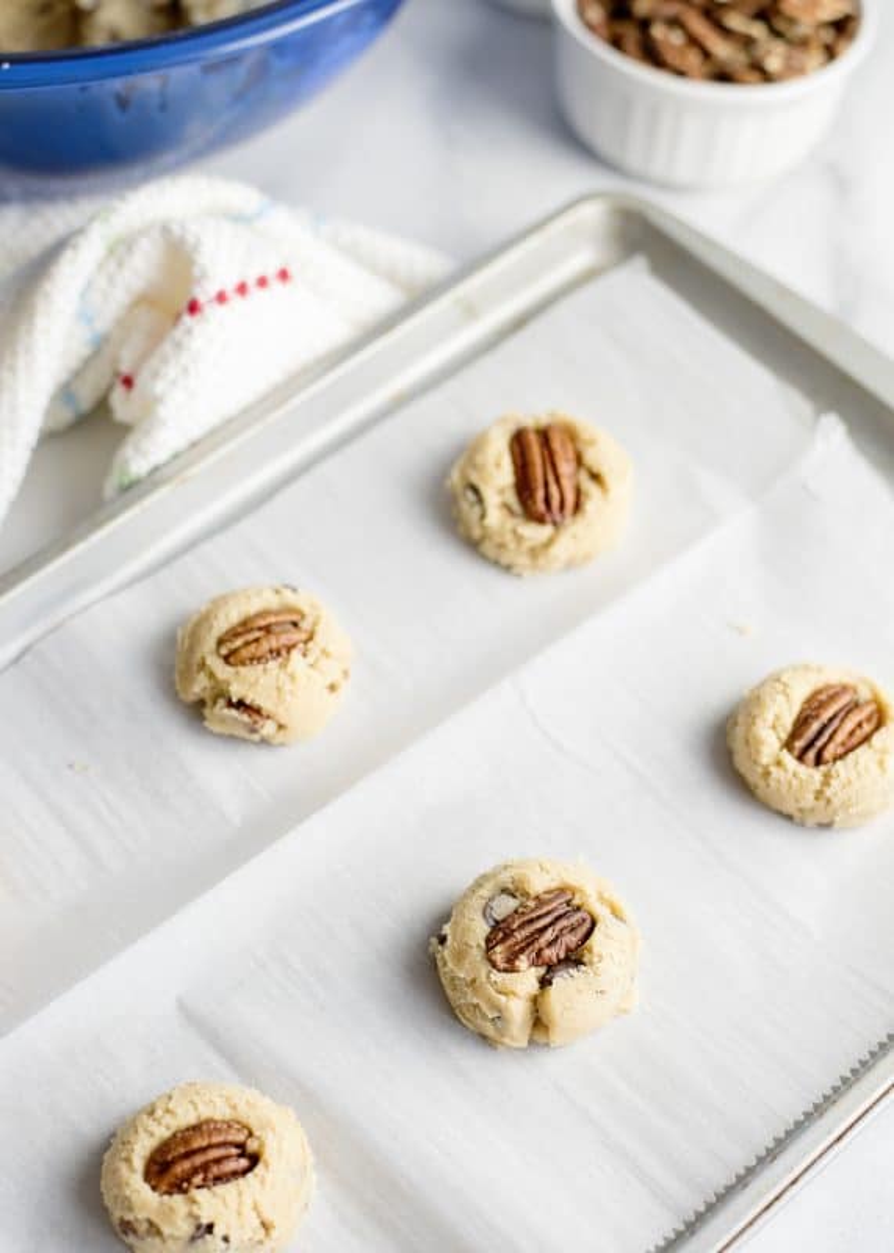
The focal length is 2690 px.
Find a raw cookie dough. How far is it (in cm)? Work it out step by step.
Position in the image: (539, 954)
Opposite edges: (437, 965), (638, 943)
Apparent size = √((638 − 437)² + (965 − 943)²) = 202 px
Physical size ≈ 5.2 cm
Depth = focal length × physical size ÷ apparent size = 2690 × 5.2 ÷ 202 = 69.2 cm
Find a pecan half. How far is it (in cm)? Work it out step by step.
Position in the image: (201, 1158)
Opposite edges: (143, 1175), (252, 1141)
Apparent size = √((252 − 143)² + (1175 − 1141)²) = 114 px
Physical size ≈ 2.8 cm
Depth = focal length × physical size ÷ apparent size = 2690 × 2.8 ÷ 114 = 66.1 cm
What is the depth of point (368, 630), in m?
0.770
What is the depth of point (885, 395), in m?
0.815
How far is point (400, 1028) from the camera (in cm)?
70.1
